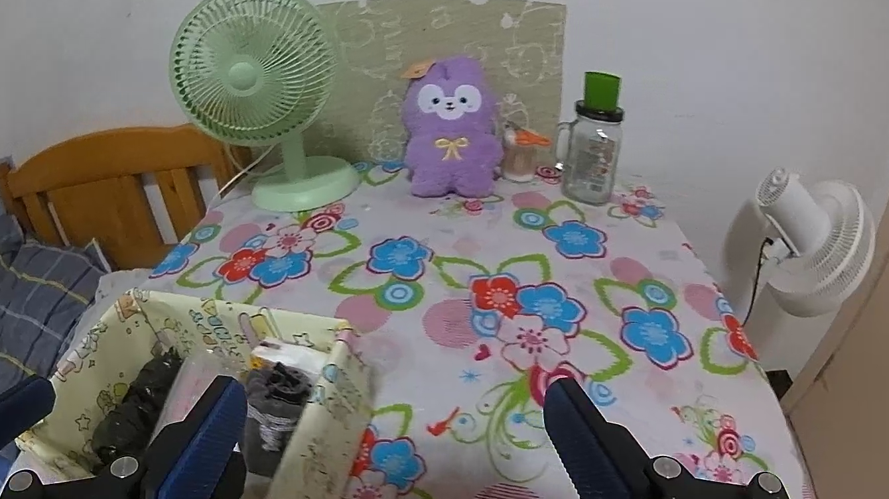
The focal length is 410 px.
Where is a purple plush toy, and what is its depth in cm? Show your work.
Location: (454, 150)
Edges: (407, 129), (493, 125)
Size in pixels = √((493 - 407)² + (129 - 125)²) = 86 px
Real size ≈ 12.3 cm
Depth = focal length × real size / size in pixels = 410 × 12.3 / 86 = 58.6 cm
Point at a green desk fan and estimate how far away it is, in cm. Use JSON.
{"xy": [251, 63], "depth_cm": 40.6}
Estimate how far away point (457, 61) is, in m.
0.57
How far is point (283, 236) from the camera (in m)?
0.52
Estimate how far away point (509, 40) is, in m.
0.55
